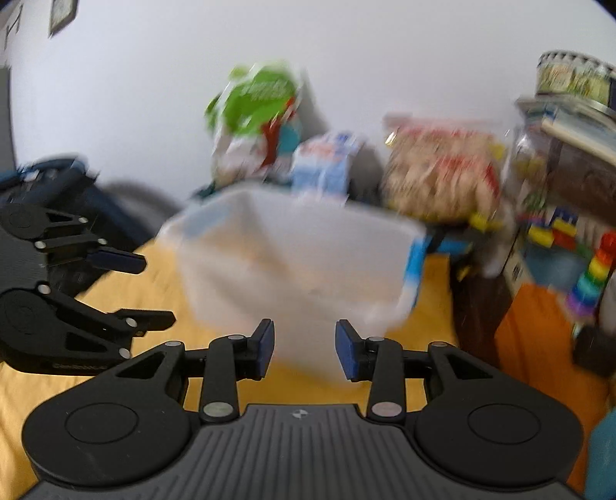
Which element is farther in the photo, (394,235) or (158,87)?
(158,87)

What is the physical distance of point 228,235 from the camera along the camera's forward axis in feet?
1.272

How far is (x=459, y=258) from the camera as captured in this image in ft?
1.386

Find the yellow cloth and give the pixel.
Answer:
[127,277]

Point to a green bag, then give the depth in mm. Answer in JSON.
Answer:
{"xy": [257, 103], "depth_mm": 478}

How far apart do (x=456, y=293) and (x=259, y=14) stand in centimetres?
71.3

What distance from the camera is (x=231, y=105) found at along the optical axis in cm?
46.9

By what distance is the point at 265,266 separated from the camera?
0.442 meters

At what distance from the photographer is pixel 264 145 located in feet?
1.627

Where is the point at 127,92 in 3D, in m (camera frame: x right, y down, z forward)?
(-0.560, -0.524, 0.657)

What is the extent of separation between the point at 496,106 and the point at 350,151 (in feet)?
1.096

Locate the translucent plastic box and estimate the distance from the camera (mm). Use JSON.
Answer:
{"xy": [300, 261], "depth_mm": 410}

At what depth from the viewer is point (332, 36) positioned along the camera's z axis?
1.515 ft

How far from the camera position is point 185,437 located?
0.043 metres

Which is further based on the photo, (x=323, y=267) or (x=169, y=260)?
(x=169, y=260)

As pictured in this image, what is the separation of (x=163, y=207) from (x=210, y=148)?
0.307m

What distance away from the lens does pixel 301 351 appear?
0.900ft

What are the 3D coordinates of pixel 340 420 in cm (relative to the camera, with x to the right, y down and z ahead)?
(0.7, 3.3, 5.2)

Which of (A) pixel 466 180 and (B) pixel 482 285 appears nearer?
(A) pixel 466 180

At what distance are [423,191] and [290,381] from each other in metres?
0.327
